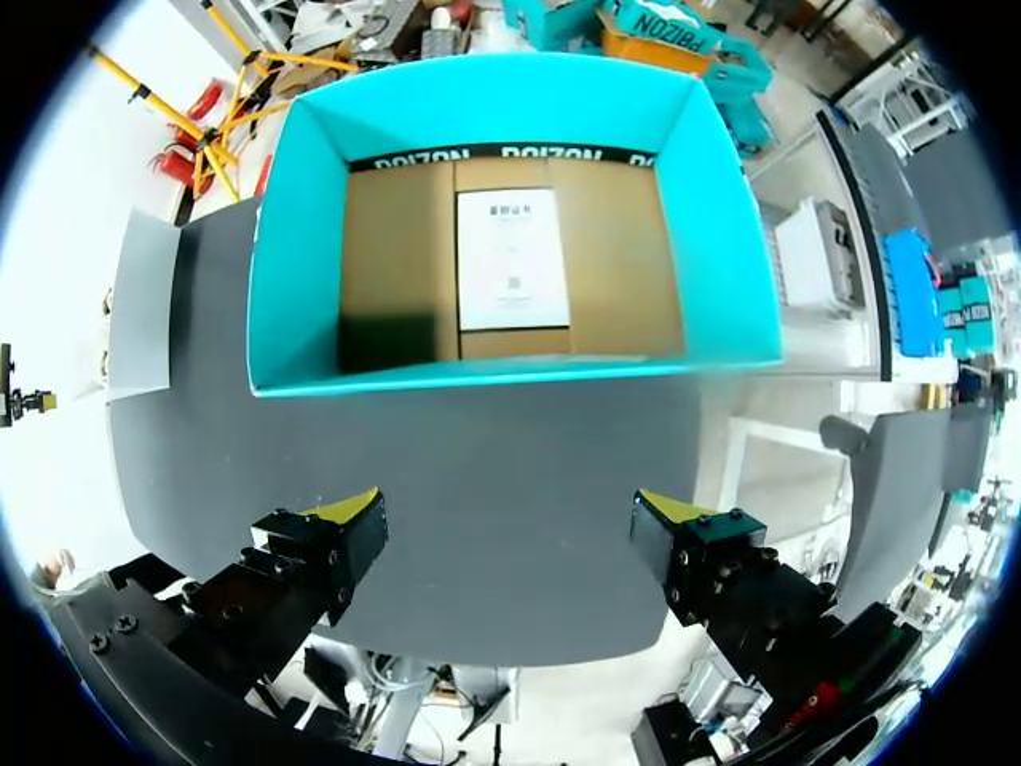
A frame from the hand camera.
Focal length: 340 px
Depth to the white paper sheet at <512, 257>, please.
Close to 0.345 m.

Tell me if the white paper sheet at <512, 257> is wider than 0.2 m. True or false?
False.

